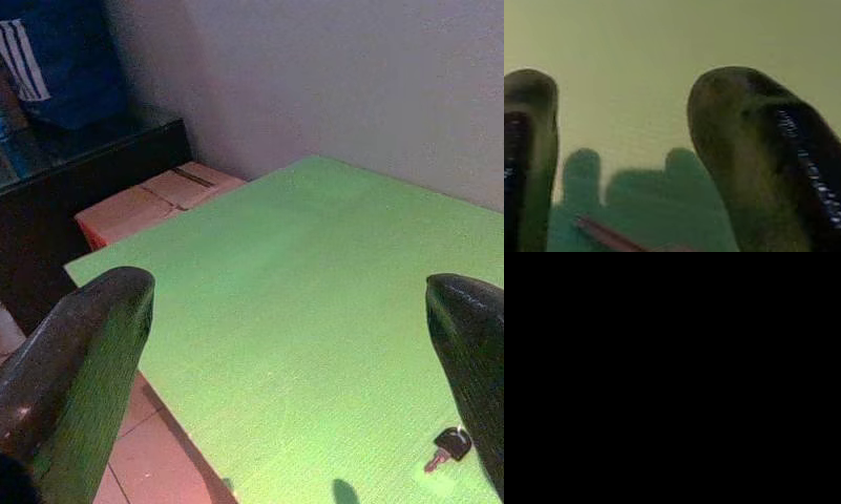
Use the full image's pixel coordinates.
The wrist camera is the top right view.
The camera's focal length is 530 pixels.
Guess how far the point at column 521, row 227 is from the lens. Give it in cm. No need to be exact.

I'd say 6 centimetres.

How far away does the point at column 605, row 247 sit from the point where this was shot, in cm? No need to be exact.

Approximately 19 centimetres.

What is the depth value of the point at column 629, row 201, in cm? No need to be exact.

Maybe 20 centimetres.

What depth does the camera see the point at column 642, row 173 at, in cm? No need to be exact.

The camera is 21 centimetres from the point at column 642, row 173.

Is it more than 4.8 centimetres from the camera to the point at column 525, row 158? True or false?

true

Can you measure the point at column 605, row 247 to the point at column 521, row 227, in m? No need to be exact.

That's roughly 0.13 metres.

